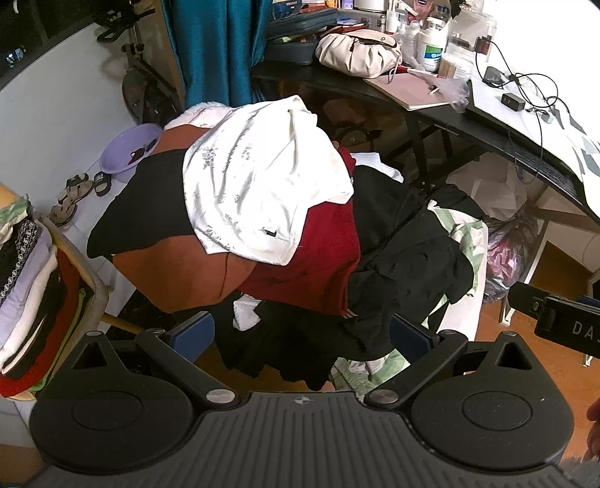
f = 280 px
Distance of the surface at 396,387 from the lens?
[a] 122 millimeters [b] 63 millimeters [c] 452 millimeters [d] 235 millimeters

[b] 63 millimeters

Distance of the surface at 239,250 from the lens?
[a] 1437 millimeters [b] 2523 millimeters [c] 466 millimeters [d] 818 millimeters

[c] 466 millimeters

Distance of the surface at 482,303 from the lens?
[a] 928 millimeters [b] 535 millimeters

[a] 928 millimeters

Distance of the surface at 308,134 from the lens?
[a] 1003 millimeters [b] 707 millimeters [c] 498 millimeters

[c] 498 millimeters

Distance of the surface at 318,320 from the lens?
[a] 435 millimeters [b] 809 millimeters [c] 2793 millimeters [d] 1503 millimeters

[a] 435 millimeters

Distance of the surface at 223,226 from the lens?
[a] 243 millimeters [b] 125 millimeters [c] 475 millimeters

[c] 475 millimeters

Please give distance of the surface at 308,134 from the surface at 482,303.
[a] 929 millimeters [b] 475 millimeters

[a] 929 millimeters

